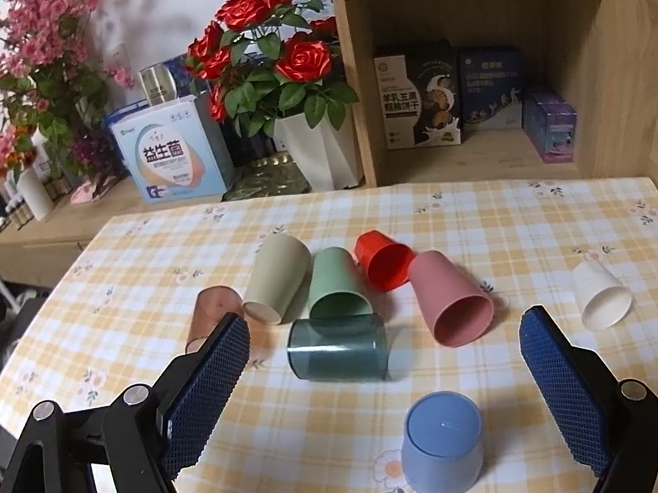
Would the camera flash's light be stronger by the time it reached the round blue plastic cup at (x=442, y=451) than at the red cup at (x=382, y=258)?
yes
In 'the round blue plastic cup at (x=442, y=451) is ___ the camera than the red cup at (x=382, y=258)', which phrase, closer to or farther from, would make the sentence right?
closer to
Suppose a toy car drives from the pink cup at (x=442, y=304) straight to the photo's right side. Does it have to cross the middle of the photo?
no
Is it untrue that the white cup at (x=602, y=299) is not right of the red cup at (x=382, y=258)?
yes
